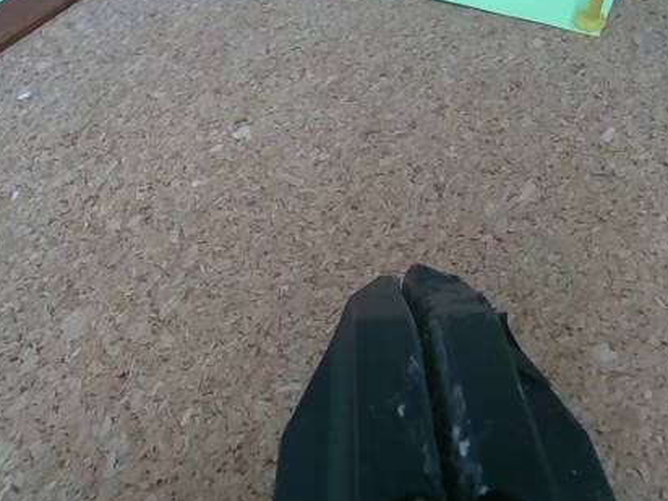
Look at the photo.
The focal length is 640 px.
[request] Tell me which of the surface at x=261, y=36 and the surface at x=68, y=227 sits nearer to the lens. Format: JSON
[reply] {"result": "surface at x=68, y=227"}
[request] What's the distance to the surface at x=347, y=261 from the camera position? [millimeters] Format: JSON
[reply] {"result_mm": 114}
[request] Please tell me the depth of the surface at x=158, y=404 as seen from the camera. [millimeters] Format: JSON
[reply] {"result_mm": 99}
